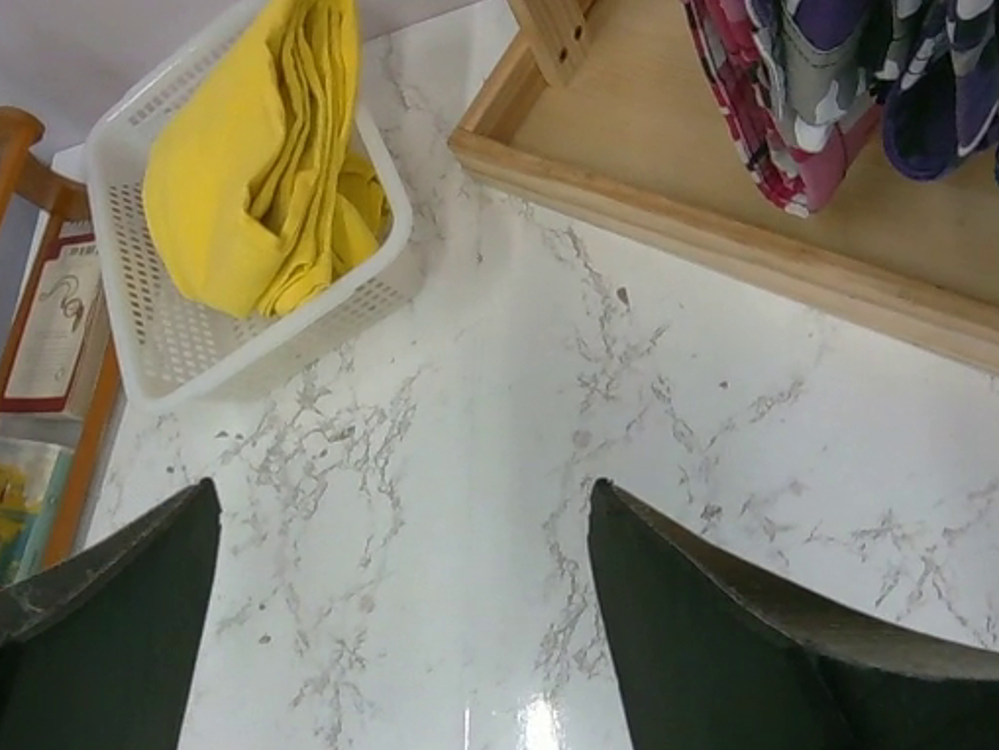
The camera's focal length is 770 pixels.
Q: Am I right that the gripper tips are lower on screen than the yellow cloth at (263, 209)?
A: Yes.
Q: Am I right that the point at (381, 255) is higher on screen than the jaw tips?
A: Yes.
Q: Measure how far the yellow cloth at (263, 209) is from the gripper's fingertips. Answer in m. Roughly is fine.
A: The yellow cloth at (263, 209) lies roughly 0.41 m from the fingertips.
